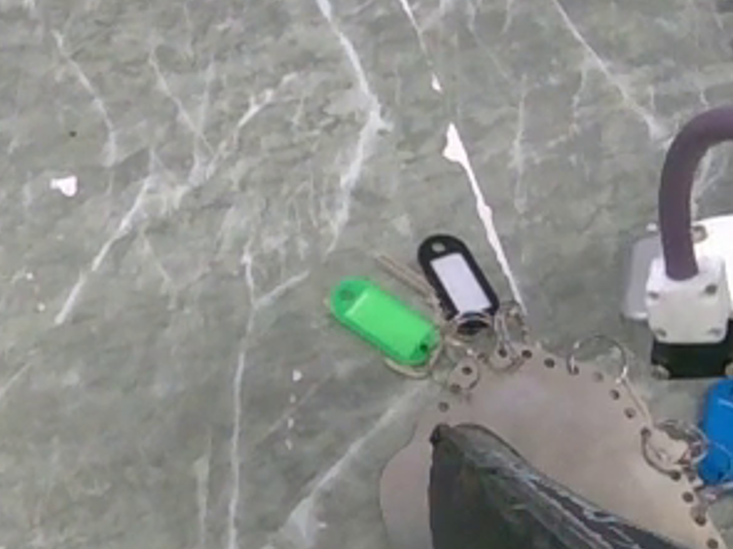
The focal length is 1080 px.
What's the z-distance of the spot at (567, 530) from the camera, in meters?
0.108 m
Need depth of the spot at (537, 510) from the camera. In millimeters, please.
113 mm
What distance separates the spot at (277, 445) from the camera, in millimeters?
426 mm
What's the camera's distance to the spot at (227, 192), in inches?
18.9 in
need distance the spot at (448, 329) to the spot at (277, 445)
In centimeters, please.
8.9 cm
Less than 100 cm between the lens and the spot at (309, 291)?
Yes
